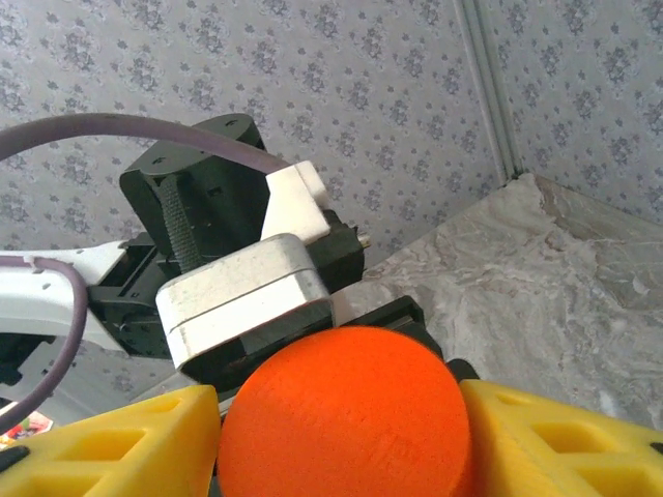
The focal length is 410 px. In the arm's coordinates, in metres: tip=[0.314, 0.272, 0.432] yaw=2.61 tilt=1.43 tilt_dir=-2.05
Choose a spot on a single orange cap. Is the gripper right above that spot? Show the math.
Single orange cap: pixel (347, 414)
Going straight down, the gripper lands at: (337, 402)
Offset right in the picture ≈ 0.007 m
Offset up in the picture ≈ -0.013 m
Picture right, in the arm's axes = (cos(yaw), sin(yaw)) = (cos(2.61), sin(2.61)) = (-0.862, 0.507)
Picture up, in the arm's axes = (-sin(yaw), cos(yaw)) = (-0.507, -0.862)
Move = offset right × picture right + offset up × picture up = 0.007 × (-0.862, 0.507) + (-0.013) × (-0.507, -0.862) = (0.001, 0.015) m
New position = tip + move = (0.314, 0.272) + (0.001, 0.015) = (0.315, 0.287) m
Distance to move = √(0.001² + 0.015²) = 0.015 m
Lined up (within 0.02 m)? 0.015 < 0.02, so yes
